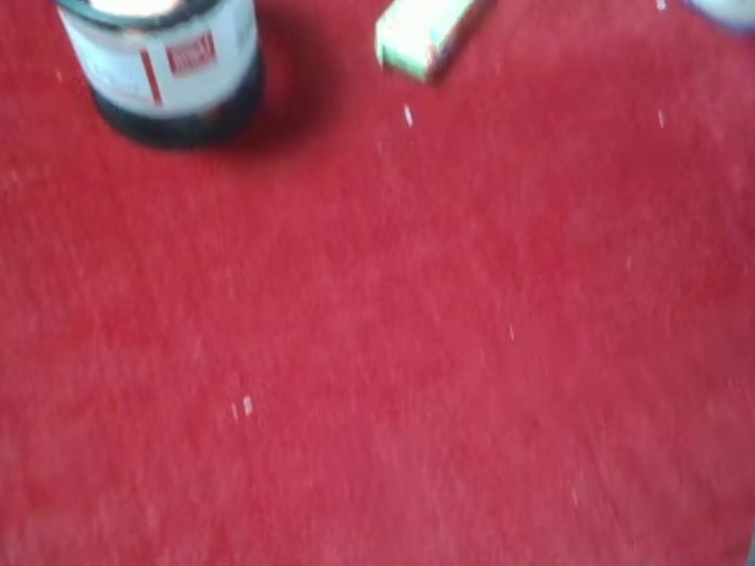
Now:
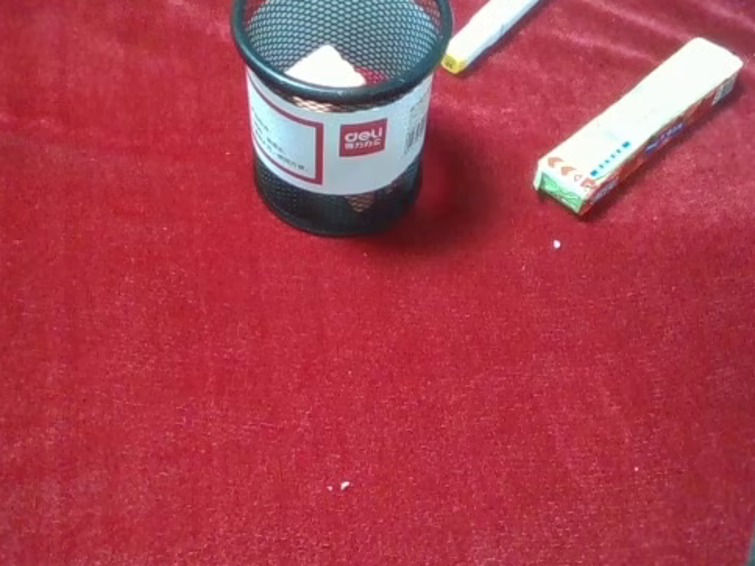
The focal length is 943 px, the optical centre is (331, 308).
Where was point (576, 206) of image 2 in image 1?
[420, 70]
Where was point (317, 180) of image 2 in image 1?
[157, 103]
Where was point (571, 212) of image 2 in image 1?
[417, 77]
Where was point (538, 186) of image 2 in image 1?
[381, 55]
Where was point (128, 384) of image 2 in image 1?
[16, 347]
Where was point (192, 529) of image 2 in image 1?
[112, 476]
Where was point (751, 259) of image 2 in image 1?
[595, 95]
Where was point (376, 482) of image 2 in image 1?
[276, 395]
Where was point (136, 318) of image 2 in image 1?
[7, 278]
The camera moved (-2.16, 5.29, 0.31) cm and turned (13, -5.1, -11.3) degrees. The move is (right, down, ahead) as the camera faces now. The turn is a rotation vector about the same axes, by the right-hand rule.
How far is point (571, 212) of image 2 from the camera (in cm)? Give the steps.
Match in image 1: (417, 77)
Lens distortion: small
Corrected for the turn = (417, 77) rotated by (-13, 5.1, 11.3) degrees = (521, 322)
Parallax in y = 322 - 212 = 110 px
Pixels from centre = 322 - 308 = 14 px
Depth = (focal length * move down - pixels from centre * move ahead) / parallax = (943 * 5.29 - 14 * 0.31) / 110 = (4988.47 - 4.34) / 110 = 4984.13 / 110 = 45.3 cm
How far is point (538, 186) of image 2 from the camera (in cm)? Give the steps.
Match in image 1: (381, 55)
Lens distortion: small
Corrected for the turn = (381, 55) rotated by (-13, 5.1, 11.3) degrees = (490, 295)
Parallax in y = 295 - 186 = 109 px
Pixels from centre = 295 - 308 = -13 px
Depth = (focal length * move down - pixels from centre * move ahead) / parallax = (943 * 5.29 - (-13) * 0.31) / 109 = (4988.47 - (-4.03)) / 109 = 4992.5 / 109 = 45.8 cm
